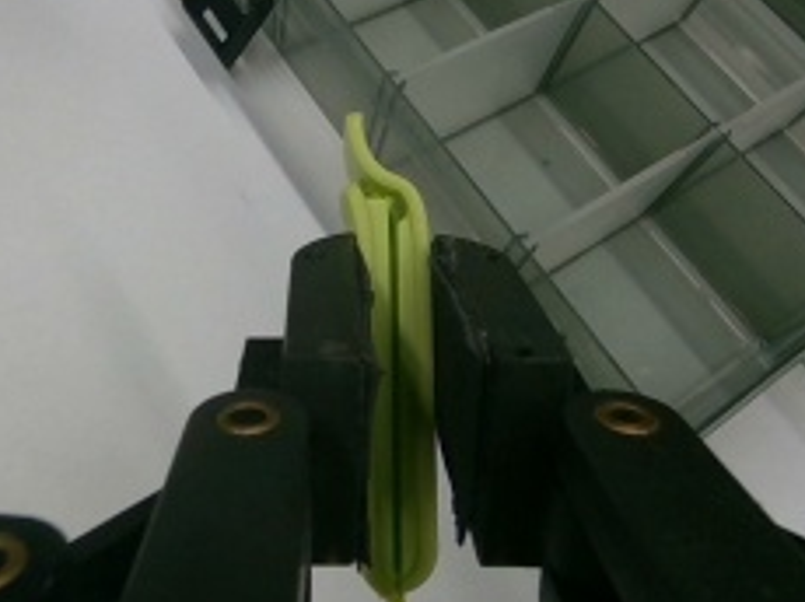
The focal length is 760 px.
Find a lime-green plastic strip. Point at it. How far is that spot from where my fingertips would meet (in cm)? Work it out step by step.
Where the fingertips would meet: pixel (391, 299), depth ≈ 11.2 cm
Lime-green plastic strip: pixel (379, 204), depth ≈ 9.2 cm
Ahead = object depth - fingertip depth = 9.2 - 11.2 = -2.0 cm
Right of the fingertips ≈ -0.3 cm
Down from the fingertips ≈ -1.3 cm
Total distance = √(ahead² + right² + down²) = √((-2.0)² + (-0.3)² + (-1.3)²) = 2.4 cm
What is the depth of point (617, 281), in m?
0.204
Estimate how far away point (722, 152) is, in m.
0.182
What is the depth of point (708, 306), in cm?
20.4
